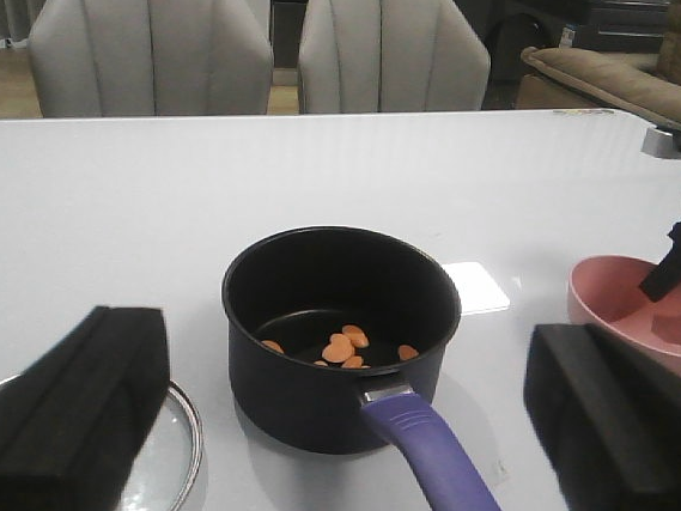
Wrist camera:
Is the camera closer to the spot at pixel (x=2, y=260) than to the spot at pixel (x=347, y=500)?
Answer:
no
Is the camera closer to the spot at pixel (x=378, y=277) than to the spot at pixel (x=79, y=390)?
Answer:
no
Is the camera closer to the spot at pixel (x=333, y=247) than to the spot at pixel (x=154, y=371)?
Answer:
no
